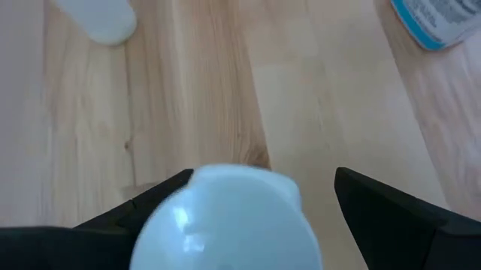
<question>Would a small move of the gripper to the camera's left take it farther from the translucent bottle near <440, 21>?</question>
<answer>yes</answer>
<question>Which way, right or left in the camera's view, would the white bottle near <104, 17> move if kicked on the side turned away from the translucent bottle near <440, 21>?</question>
<answer>right</answer>
<question>To get the white bottle near <104, 17> centred in the shot as soon as possible, should the camera turn left or right?</question>
<answer>left</answer>
